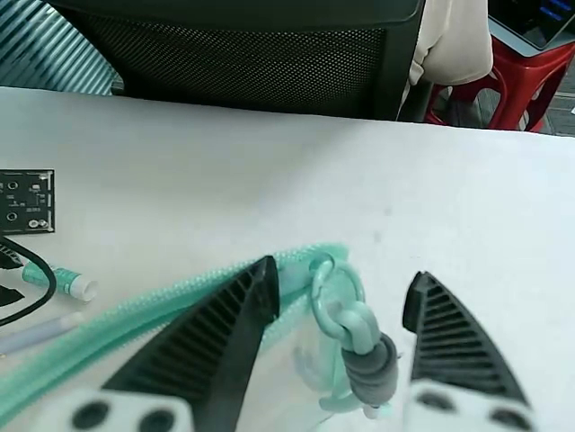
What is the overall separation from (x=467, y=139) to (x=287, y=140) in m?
0.145

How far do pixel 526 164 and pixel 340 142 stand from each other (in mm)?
145

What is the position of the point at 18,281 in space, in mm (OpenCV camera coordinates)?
(-194, 53, 302)

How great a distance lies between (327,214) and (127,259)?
15.3 cm

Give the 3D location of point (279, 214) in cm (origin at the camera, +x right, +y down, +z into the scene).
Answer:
(-0.2, 0.4, 31.3)

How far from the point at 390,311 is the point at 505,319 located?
7.6cm

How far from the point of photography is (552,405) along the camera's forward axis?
0.257m

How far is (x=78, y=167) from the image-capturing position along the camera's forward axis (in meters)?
0.333

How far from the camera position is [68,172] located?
0.332 meters

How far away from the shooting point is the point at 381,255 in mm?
298

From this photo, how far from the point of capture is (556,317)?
0.905 ft

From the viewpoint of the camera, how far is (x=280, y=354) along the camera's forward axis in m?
0.279

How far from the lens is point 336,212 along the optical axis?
31.1 centimetres

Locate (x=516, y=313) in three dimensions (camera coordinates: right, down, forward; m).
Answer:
(0.158, 0.070, 0.278)

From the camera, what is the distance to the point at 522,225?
0.988 feet

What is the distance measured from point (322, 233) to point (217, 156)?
0.107 metres

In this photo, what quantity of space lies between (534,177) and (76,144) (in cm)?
36.7

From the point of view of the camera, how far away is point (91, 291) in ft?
0.966
